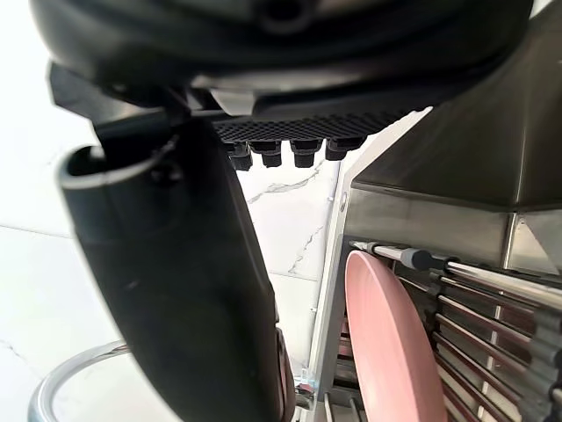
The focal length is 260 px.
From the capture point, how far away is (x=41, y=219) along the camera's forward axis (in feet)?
1.727

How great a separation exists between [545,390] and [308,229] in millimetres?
413

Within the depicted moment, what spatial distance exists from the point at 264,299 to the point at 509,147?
226mm

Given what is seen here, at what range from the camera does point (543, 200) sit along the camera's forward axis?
0.277 metres

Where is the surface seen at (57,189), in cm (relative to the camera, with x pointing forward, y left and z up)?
(52.6, 45.5, 4.8)

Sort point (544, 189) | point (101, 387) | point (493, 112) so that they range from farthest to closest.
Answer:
point (101, 387) → point (544, 189) → point (493, 112)

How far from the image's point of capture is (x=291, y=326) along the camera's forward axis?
0.498 m

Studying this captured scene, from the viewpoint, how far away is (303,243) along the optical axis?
0.502 metres

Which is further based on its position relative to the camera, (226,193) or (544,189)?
(544,189)

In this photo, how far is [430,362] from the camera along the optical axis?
140 mm

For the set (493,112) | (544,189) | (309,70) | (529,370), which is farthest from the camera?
(544,189)

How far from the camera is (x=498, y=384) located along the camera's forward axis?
0.168 meters

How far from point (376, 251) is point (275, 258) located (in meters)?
0.285

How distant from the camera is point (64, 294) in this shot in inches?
20.63

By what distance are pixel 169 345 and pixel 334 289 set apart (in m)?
0.293

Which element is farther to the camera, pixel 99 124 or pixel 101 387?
pixel 101 387

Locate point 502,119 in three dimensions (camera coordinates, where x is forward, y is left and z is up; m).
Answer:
(0.163, -0.134, 0.058)

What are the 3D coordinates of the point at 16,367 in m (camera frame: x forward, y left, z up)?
(0.535, 0.564, -0.322)

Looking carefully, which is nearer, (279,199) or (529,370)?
(529,370)

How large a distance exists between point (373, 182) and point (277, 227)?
0.234m

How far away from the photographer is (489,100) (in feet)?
0.482

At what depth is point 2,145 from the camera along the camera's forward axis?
526mm

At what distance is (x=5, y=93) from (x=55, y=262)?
36.0cm
